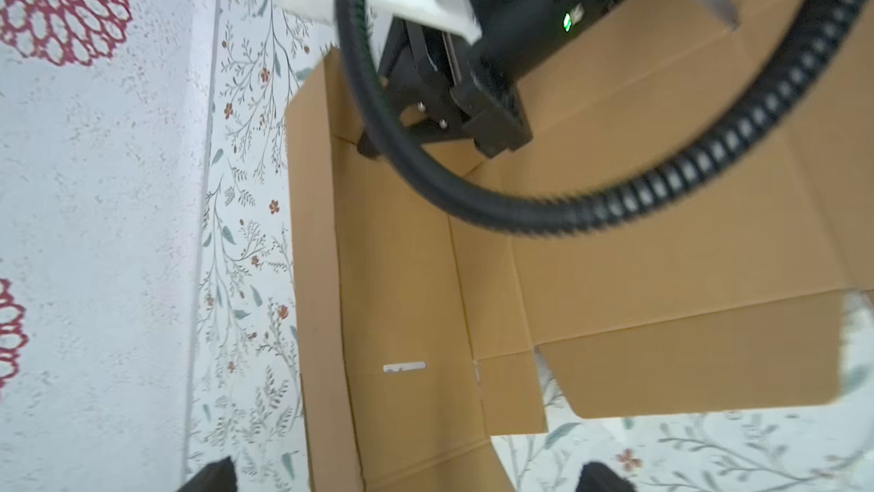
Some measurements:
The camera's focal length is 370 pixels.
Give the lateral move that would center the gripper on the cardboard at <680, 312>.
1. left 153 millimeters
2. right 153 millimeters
2.
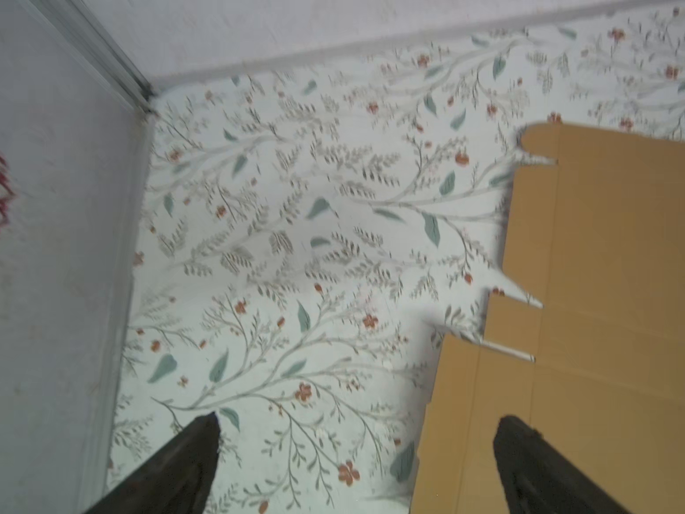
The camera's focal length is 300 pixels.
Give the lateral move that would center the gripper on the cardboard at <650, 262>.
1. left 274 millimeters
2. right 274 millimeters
2.
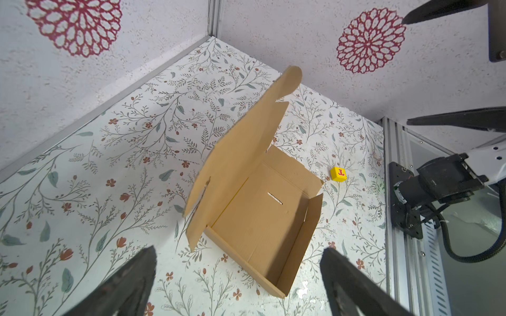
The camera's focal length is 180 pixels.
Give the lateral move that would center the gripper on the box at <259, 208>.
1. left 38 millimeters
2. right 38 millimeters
2.
